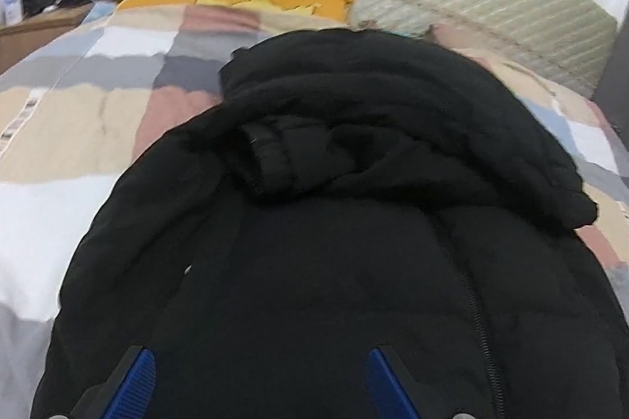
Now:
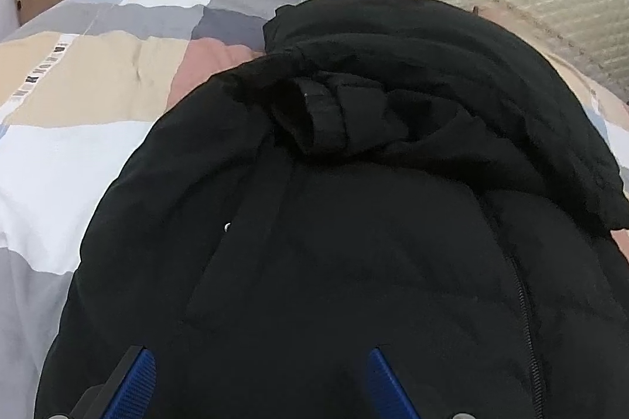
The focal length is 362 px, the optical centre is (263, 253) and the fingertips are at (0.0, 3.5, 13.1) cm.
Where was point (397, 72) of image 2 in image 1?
[339, 108]
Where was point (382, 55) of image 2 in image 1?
[324, 94]
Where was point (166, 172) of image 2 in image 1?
[130, 225]
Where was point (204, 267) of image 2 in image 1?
[167, 307]
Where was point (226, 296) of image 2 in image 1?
[186, 331]
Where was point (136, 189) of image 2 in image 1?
[105, 242]
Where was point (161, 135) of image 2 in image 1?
[124, 191]
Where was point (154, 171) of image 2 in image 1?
[120, 225]
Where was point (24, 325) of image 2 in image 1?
[13, 367]
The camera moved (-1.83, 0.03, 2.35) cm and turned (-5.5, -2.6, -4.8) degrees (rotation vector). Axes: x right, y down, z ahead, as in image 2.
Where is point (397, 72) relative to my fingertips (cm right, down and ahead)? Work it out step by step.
In image 1: (339, 108)
Lens distortion: too large to triangulate
Depth: about 25.0 cm
Right of the camera: about 10.8 cm
Down from the camera: about -14.6 cm
From the fingertips = (right, down, depth) - fingertips = (10.8, -14.6, 25.0) - (0.0, 3.5, 13.1) = (10.8, -18.1, 11.9) cm
If I closed now, would that point be between the fingertips? no
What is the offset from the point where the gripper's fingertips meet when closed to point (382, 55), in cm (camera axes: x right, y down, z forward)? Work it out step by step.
In image 1: (324, 94)
Lens distortion: too large to triangulate
Depth: about 25.0 cm
Right of the camera: about 9.7 cm
Down from the camera: about -16.1 cm
From the fingertips = (right, down, depth) - fingertips = (9.7, -16.1, 25.0) - (0.0, 3.5, 13.1) = (9.7, -19.6, 11.9) cm
If I closed now, would that point be between the fingertips? no
